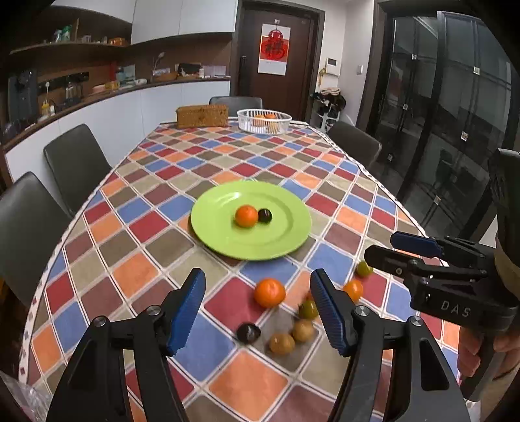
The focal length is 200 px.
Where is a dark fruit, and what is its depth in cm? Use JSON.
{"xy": [264, 215], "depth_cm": 35.6}
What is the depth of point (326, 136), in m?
0.900
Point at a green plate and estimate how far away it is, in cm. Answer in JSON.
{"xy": [285, 240], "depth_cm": 32.6}
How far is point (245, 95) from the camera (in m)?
2.026
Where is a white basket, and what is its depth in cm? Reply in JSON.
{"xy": [264, 121], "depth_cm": 76.7}
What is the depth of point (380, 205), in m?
0.471
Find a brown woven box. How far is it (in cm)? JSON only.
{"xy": [202, 115], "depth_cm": 83.2}
